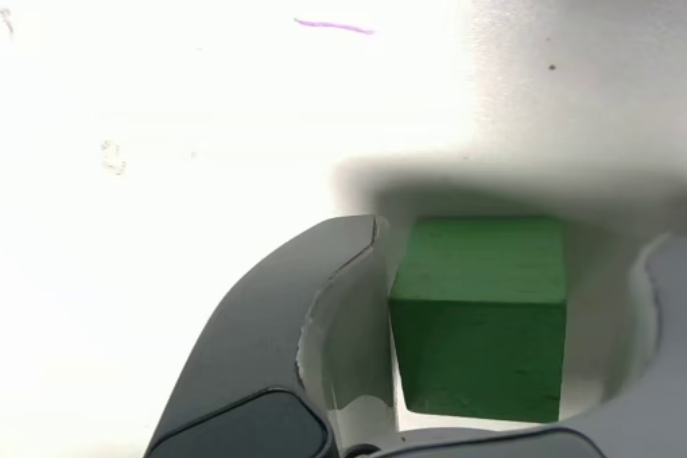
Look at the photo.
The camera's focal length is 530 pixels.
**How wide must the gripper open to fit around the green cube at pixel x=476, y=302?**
3.8 cm

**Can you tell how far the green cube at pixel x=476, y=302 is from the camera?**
11.6 cm

